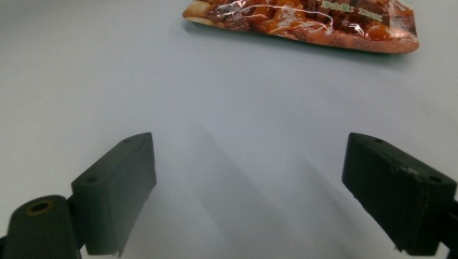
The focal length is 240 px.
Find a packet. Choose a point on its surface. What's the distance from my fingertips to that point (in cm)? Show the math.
Where the fingertips would meet: at (246, 147), depth ≈ 11.2 cm
Packet: at (369, 25), depth ≈ 15.2 cm
Ahead = object depth - fingertip depth = 15.2 - 11.2 = 4.0 cm
Right of the fingertips ≈ 8.4 cm
Down from the fingertips ≈ -7.7 cm
Distance = √(ahead² + right² + down²) = √(4.0² + 8.4² + (-7.7)²) = 12.1 cm
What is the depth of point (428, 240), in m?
0.063
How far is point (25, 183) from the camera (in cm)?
13.0
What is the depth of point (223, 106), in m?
0.142
